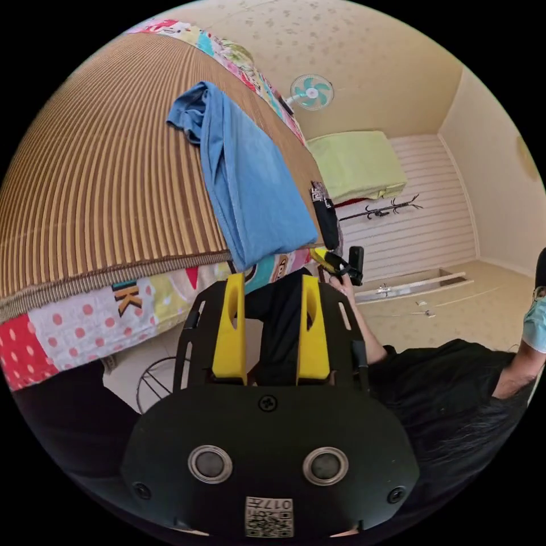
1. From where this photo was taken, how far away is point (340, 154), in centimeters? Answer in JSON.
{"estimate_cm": 152.0}
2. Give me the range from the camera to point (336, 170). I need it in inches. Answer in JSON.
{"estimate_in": 63.4}
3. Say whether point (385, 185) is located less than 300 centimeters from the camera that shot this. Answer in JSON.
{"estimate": true}
